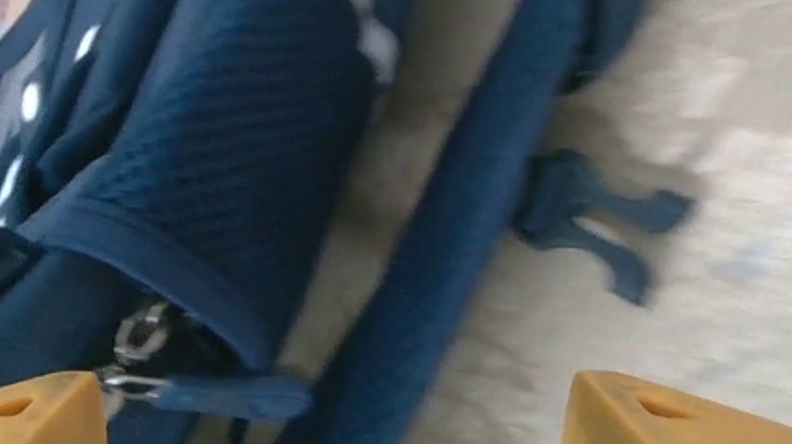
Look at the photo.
To keep a napkin apart from the backpack located at (178, 97), which side of the photo, left or right, should it be placed on?
Right

Turning the image 90 degrees counterclockwise, in which half would the backpack located at (178, 97) land, top or bottom?
Bottom

